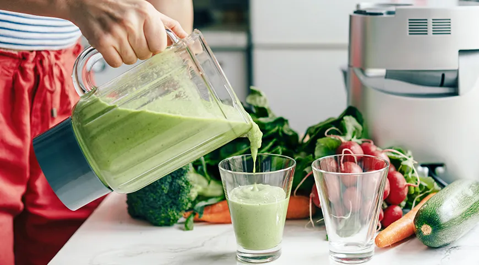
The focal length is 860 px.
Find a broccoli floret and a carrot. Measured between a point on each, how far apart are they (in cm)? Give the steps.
Broccoli floret: at (170, 196), depth ~ 119.3 cm
Carrot: at (399, 227), depth ~ 111.5 cm
Offset in the image plane ~ 30.5 cm
Depth offset = 119.3 - 111.5 = 7.8 cm
Straight-line distance = sqrt(offset in the image plane**2 + depth offset**2) = sqrt(30.5**2 + 7.8**2) = 31.5 cm
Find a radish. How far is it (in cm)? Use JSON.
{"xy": [396, 188], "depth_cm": 116.4}
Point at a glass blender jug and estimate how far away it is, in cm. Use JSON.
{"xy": [140, 123], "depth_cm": 98.3}
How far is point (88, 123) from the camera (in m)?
1.002
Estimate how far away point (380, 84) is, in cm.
130.5
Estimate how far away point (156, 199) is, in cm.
118.7
